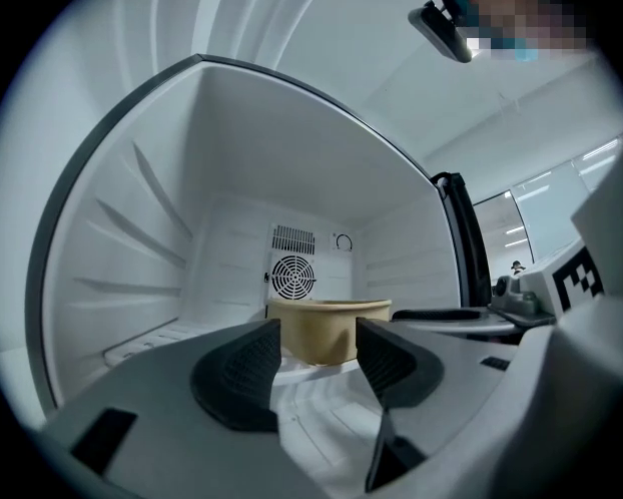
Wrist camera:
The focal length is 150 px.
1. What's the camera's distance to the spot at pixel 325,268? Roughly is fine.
32 cm
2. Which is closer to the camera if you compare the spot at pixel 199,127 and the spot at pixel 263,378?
the spot at pixel 263,378
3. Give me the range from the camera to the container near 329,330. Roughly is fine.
10 cm
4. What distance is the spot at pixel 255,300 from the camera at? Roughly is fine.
24 cm
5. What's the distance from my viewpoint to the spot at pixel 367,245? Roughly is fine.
35 cm
